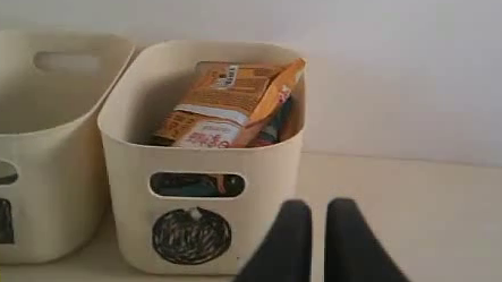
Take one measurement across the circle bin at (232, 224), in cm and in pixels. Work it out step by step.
Physical size ≈ 15.8 cm
Opposite edges: (107, 157), (299, 157)
Size in pixels = 299 - 107 = 192 px
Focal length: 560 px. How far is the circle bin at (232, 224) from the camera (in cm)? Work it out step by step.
Depth = focal length * physical size / size in pixels = 560 * 15.8 / 192 = 46.1 cm
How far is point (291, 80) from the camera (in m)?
0.558
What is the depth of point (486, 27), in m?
0.647
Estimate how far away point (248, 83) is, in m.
0.564
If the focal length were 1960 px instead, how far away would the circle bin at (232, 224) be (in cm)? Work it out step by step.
Depth = focal length * physical size / size in pixels = 1960 * 15.8 / 192 = 161.3 cm
